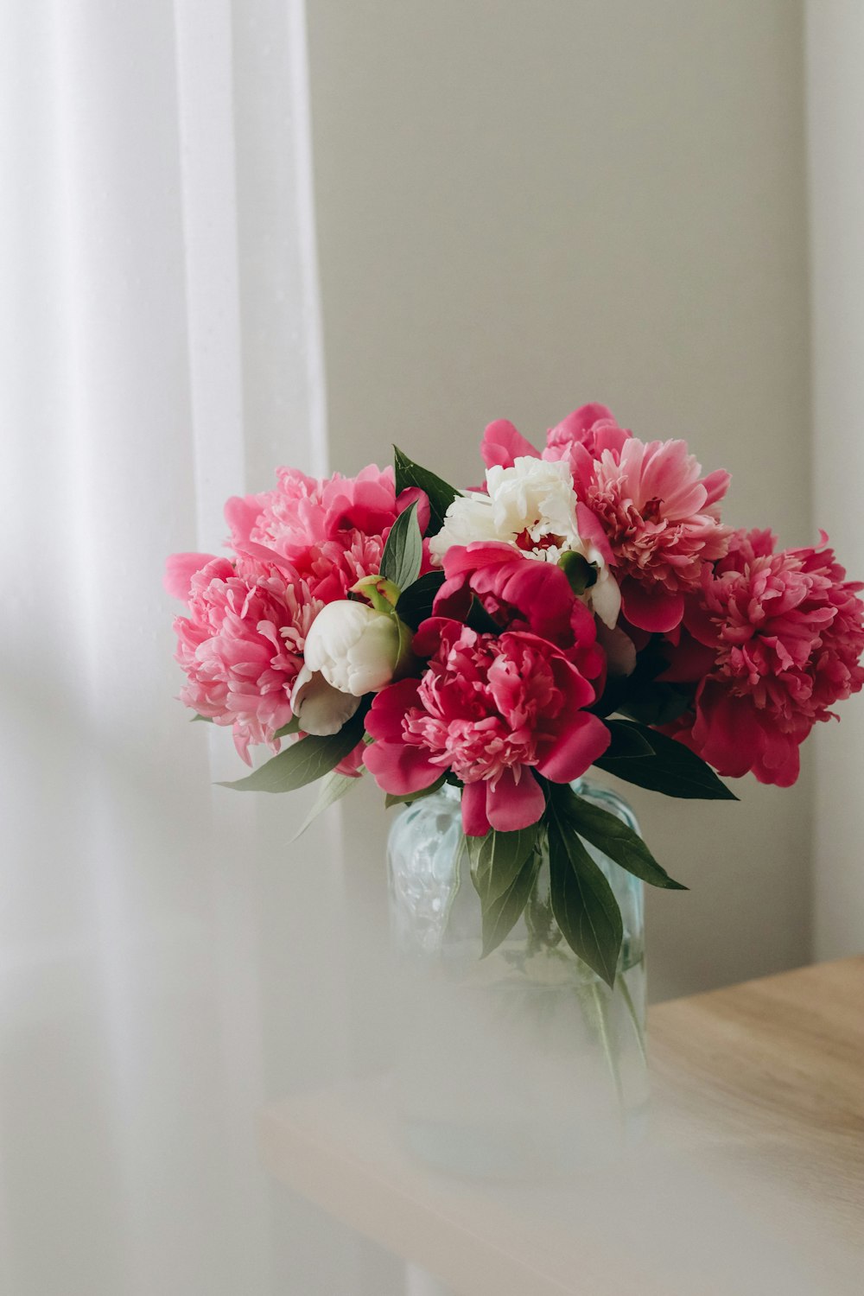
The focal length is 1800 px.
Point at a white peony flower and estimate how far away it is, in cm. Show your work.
Position in the image: (530, 523)
Opposite edges: (466, 492), (619, 590)
Apparent span = √((619 − 466)² + (590 − 492)²) = 182 px
True span ≈ 8.9 cm
Distance from the camera = focal length × true span / apparent span = 1800 × 8.9 / 182 = 88.0 cm
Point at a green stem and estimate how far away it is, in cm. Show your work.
Position in the image: (607, 1041)
Opposite edges: (592, 979), (623, 1114)
Apparent span = √((623 − 592)² + (1114 − 979)²) = 139 px
True span ≈ 7.5 cm
Distance from the camera = focal length × true span / apparent span = 1800 × 7.5 / 139 = 97.1 cm
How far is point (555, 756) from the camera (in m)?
0.834
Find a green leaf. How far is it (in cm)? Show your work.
Position in the image: (583, 902)
Opposite edges: (553, 810), (613, 985)
Apparent span = √((613 − 553)² + (985 − 810)²) = 185 px
True span ≈ 9.3 cm
Distance from the camera = focal length × true span / apparent span = 1800 × 9.3 / 185 = 90.5 cm
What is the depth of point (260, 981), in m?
1.238
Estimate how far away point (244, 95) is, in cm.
123.6
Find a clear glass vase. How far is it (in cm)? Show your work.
Position in the image: (509, 1016)
Opposite edges: (443, 790), (560, 1176)
Apparent span = √((560 − 443)² + (1176 − 790)²) = 403 px
True span ≈ 21.9 cm
Distance from the camera = focal length × true span / apparent span = 1800 × 21.9 / 403 = 97.8 cm
